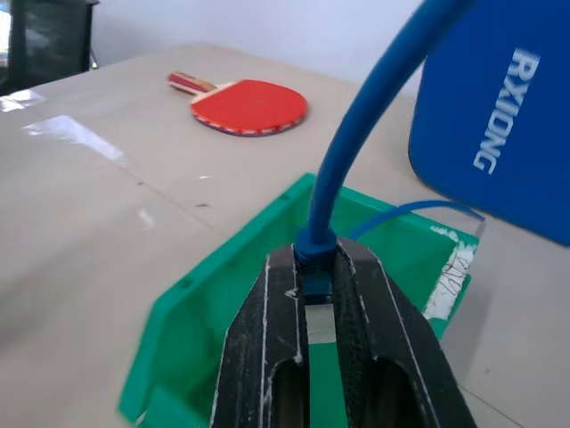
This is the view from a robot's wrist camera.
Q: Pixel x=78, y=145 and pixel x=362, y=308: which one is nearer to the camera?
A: pixel x=362, y=308
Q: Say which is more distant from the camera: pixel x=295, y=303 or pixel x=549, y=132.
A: pixel x=549, y=132
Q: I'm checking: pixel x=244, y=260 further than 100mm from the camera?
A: Yes
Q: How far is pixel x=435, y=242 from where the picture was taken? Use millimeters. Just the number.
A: 198
